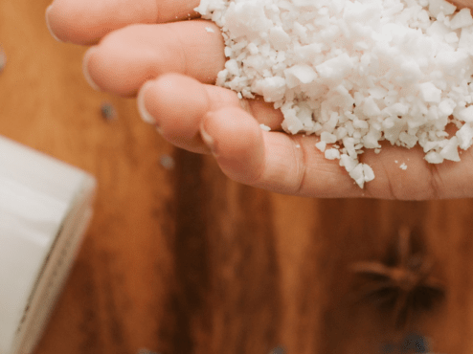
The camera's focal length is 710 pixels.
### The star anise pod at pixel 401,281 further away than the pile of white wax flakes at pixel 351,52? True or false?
True

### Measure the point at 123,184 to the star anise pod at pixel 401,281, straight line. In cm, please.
10.5

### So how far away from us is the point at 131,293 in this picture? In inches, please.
10.0

